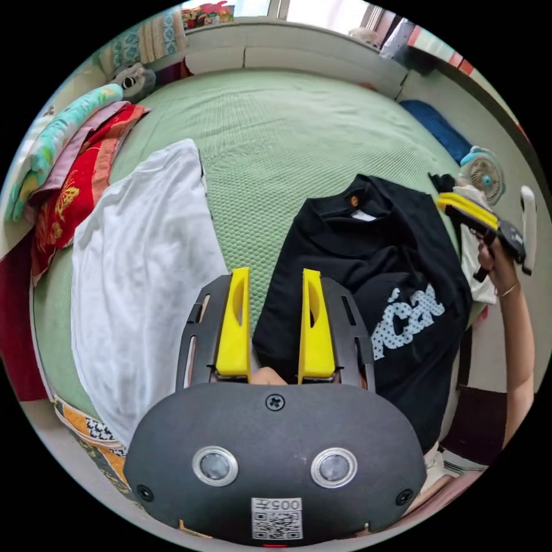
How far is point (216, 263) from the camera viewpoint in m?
0.156

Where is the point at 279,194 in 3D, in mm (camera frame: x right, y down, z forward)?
(3, -138, 238)

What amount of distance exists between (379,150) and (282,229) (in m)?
0.402

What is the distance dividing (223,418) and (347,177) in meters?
0.375

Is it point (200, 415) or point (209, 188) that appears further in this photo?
point (209, 188)

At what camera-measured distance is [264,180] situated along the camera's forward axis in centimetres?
24.0

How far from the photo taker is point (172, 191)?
14.5 centimetres

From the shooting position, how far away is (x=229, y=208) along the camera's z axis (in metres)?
0.225

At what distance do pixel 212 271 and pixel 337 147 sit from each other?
0.382m

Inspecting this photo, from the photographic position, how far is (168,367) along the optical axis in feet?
0.482

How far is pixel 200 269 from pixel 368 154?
45.4 centimetres

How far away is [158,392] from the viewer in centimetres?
13.8

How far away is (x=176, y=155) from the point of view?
14.8 cm

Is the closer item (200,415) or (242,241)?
(200,415)

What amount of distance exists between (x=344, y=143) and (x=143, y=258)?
46.5 centimetres

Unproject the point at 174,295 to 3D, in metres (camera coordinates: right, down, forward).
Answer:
(-0.108, 0.016, 0.149)

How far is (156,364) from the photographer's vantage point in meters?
0.138

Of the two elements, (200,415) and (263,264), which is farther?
(263,264)

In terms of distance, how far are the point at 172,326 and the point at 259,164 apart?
289mm

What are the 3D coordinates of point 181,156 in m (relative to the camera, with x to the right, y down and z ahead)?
(-0.121, -0.157, 0.147)

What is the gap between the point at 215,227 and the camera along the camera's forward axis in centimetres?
21.9

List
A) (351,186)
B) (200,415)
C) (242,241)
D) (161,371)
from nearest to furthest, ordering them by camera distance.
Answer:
(200,415) < (161,371) < (242,241) < (351,186)

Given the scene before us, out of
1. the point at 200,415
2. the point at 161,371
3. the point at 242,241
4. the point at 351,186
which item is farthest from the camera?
the point at 351,186
